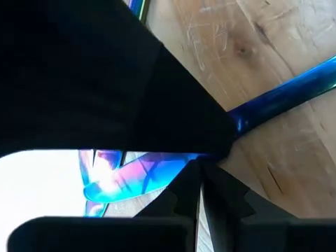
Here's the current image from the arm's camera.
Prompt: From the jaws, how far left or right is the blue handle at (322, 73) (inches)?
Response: Just about 1.3 inches to the right.

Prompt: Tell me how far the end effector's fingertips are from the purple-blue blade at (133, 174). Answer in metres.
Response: 0.036 metres, roughly.

